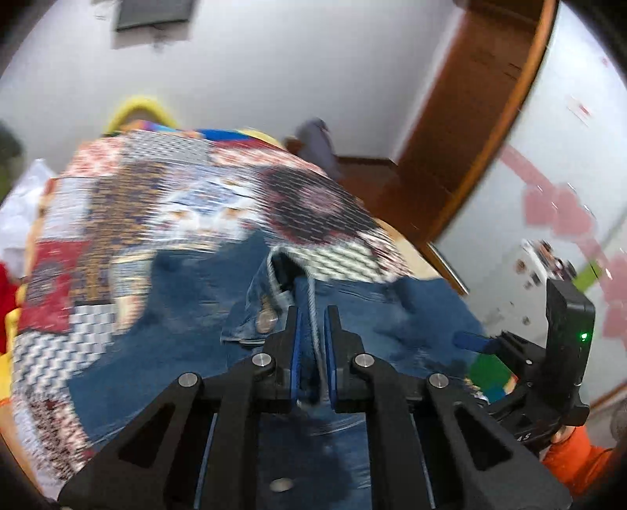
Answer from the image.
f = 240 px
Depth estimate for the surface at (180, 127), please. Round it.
109 centimetres
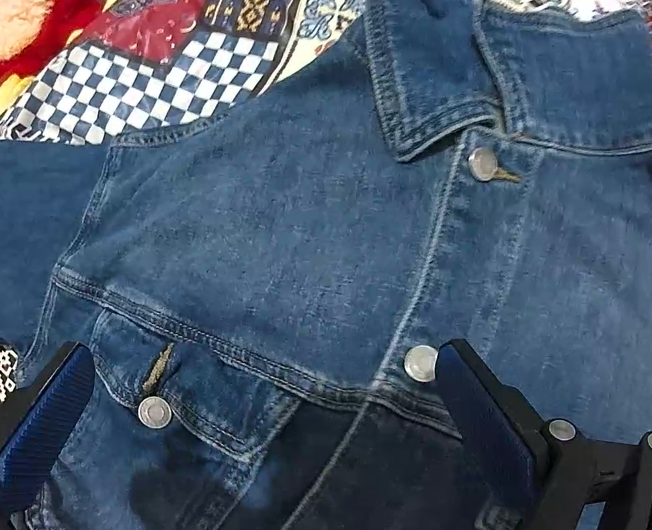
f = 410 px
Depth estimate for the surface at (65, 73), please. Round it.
28 centimetres
